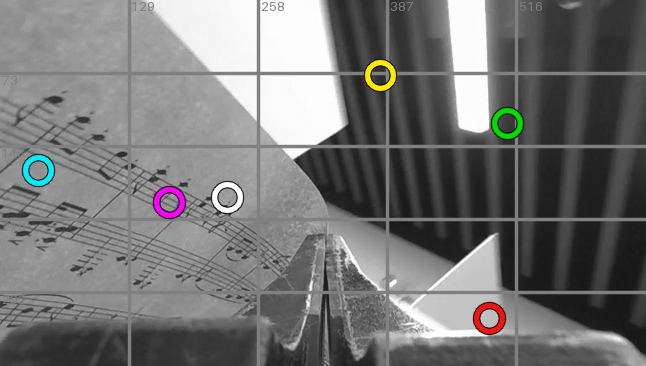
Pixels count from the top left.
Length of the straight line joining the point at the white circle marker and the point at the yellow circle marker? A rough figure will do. 225cm
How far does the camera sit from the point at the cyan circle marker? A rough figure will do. 10cm
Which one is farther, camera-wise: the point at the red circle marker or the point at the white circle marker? the point at the red circle marker
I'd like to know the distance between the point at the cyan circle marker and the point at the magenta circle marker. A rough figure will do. 3cm
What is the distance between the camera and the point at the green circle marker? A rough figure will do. 182cm
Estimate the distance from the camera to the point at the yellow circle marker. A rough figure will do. 229cm
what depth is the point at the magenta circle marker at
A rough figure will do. 12cm
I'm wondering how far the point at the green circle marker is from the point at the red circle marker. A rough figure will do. 149cm
